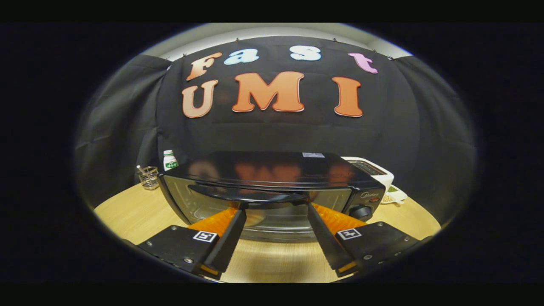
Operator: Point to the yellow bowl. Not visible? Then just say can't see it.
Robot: can't see it
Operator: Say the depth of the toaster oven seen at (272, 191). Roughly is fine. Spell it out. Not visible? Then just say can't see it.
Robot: sixteen centimetres
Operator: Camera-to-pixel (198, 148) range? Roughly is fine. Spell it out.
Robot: eighty-three centimetres
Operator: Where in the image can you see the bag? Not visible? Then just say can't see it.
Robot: can't see it
